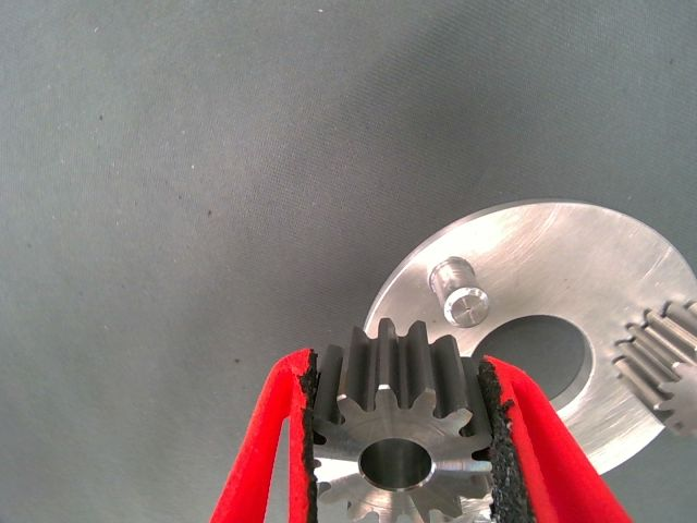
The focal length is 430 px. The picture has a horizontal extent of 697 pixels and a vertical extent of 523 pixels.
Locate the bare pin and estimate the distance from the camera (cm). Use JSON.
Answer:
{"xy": [461, 294], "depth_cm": 12.7}

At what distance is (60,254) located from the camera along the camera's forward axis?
154mm

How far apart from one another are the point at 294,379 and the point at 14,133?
132mm

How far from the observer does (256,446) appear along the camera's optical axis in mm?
70

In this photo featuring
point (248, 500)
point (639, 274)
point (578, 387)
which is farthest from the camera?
point (578, 387)

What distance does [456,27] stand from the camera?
0.420 feet

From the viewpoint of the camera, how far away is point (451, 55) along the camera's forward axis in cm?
13.1

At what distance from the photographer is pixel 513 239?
0.479ft

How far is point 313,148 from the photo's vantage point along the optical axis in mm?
140

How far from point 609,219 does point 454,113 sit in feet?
0.212

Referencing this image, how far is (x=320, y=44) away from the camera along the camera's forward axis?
5.09 inches

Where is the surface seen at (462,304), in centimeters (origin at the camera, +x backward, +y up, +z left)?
(-12.8, -1.2, -3.2)

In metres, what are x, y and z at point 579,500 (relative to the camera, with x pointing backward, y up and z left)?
(-0.063, -0.035, -0.033)

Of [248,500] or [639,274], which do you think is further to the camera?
[639,274]

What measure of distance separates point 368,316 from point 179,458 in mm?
112

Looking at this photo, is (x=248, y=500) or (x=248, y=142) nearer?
(x=248, y=500)

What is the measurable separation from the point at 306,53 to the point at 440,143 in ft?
0.167

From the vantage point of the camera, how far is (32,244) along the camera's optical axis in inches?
5.99
